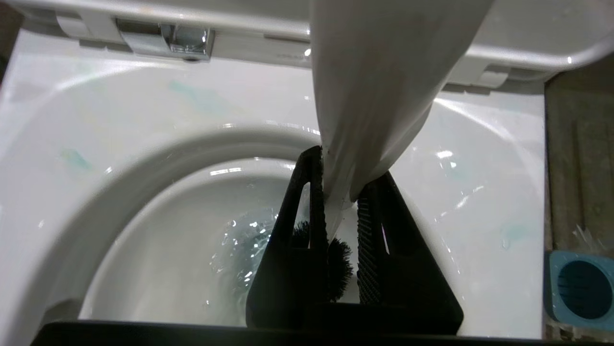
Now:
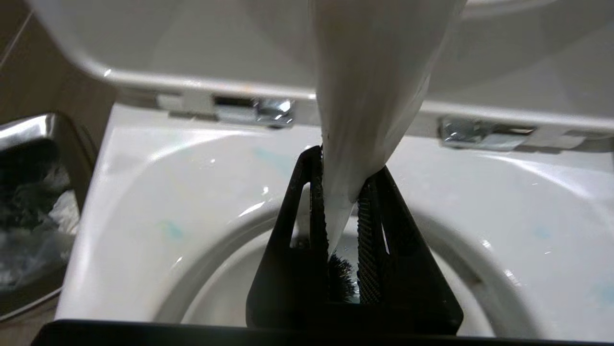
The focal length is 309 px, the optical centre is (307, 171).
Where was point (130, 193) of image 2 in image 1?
[34, 123]
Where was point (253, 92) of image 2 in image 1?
[156, 15]
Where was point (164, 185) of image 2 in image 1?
[71, 116]
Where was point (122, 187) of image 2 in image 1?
[25, 117]
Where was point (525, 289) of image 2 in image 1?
[436, 227]
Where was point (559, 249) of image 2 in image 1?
[475, 189]
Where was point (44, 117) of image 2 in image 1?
out of view
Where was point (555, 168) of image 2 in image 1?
[482, 109]
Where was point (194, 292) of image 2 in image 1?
[113, 228]
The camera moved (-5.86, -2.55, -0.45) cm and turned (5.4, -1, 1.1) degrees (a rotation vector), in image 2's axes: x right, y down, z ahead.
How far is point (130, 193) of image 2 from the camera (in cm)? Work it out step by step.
In image 1: (34, 123)
Lens distortion: small
Corrected for the turn = (34, 123) rotated by (-5.4, 1, -1.1) degrees = (45, 158)
Disparity in x = 45 − 130 = -85 px
Pixels from centre = 45 − 307 = -262 px
Depth = (focal length × move right − pixels from centre × move ahead) ÷ disparity = (309 × (-5.86) − (-262) × (-0.45)) ÷ (-85) = (-1810.74 − 117.9) ÷ (-85) = -1928.64 ÷ (-85) = 22.7 cm
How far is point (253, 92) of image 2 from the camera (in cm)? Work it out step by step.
In image 1: (156, 15)
Lens distortion: small
Corrected for the turn = (156, 15) rotated by (-5.4, 1, -1.1) degrees = (166, 54)
Disparity in x = 166 − 253 = -87 px
Pixels from centre = 166 − 307 = -141 px
Depth = (focal length × move right − pixels from centre × move ahead) ÷ disparity = (309 × (-5.86) − (-141) × (-0.45)) ÷ (-87) = (-1810.74 − 63.45) ÷ (-87) = -1874.19 ÷ (-87) = 21.5 cm
